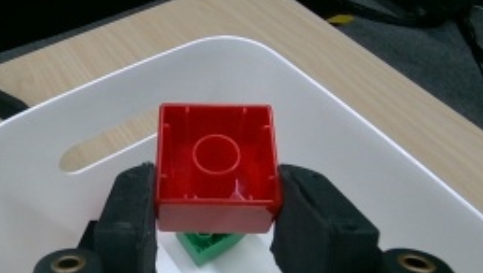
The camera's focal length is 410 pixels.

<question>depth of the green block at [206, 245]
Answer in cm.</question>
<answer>28.7 centimetres</answer>
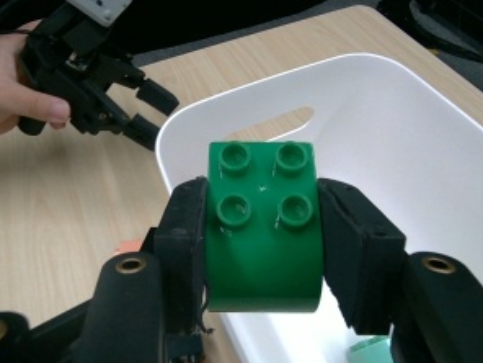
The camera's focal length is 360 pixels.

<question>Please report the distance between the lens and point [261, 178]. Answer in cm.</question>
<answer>10.4 centimetres</answer>
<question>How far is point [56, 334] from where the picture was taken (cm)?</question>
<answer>6.3 centimetres</answer>
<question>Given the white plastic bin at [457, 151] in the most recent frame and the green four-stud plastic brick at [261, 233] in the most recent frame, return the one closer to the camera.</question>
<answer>the green four-stud plastic brick</answer>
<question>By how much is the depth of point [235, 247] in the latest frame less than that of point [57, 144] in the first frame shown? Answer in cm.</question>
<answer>12.3 centimetres</answer>
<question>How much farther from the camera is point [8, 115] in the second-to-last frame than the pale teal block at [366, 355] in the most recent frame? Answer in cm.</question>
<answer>7.8 centimetres</answer>
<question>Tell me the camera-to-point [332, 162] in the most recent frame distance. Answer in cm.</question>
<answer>33.3 centimetres</answer>
